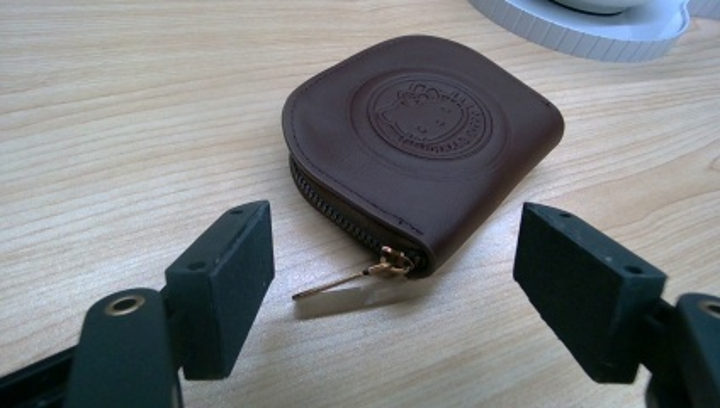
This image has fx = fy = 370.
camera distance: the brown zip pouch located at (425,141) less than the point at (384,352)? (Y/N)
N
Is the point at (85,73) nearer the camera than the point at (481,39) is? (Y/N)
Y
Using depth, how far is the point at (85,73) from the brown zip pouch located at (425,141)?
162 mm
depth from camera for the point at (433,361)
116 mm
